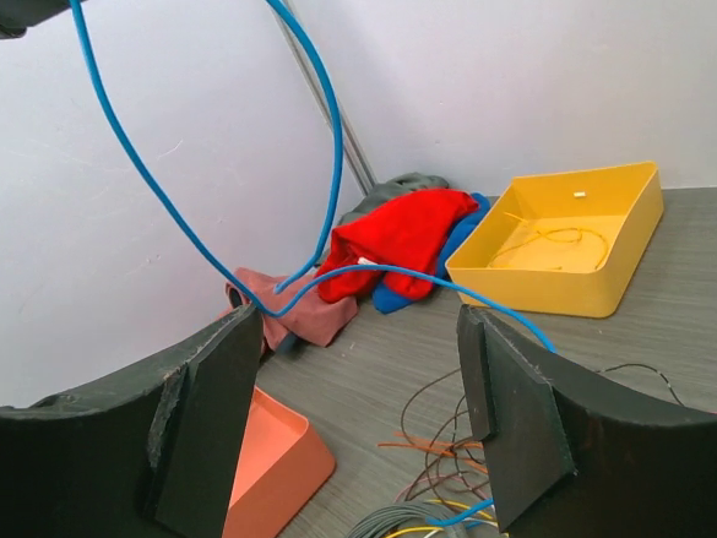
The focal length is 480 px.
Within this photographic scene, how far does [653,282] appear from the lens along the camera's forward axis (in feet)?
1.54

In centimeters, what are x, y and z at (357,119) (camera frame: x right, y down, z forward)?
(-0.2, -28.5, 91.2)

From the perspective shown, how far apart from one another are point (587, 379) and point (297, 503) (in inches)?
15.79

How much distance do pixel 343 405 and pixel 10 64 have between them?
616 mm

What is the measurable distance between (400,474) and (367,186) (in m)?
0.67

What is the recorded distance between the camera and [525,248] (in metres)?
0.62

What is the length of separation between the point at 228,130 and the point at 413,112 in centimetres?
31.4

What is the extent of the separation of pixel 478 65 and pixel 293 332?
0.45 meters

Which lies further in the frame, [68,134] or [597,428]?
[68,134]

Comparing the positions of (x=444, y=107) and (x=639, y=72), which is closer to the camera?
(x=639, y=72)

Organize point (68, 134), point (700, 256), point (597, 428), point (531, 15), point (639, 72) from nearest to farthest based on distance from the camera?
point (597, 428)
point (700, 256)
point (639, 72)
point (531, 15)
point (68, 134)

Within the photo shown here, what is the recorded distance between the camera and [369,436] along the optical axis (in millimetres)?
472

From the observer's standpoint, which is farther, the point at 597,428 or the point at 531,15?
the point at 531,15

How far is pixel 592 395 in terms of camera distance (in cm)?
8.1

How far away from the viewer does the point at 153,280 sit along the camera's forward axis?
29.94 inches

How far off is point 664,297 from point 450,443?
0.807 feet

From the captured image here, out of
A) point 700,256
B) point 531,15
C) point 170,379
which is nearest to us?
point 170,379

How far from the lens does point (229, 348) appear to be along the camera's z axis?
12.0 centimetres

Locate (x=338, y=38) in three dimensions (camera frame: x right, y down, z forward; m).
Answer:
(-0.033, -0.394, 0.814)

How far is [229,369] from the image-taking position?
4.72 inches

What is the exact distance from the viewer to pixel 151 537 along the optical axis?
82 mm

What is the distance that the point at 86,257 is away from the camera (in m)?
0.70

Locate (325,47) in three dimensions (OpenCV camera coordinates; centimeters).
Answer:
(-5.9, -39.6, 85.0)
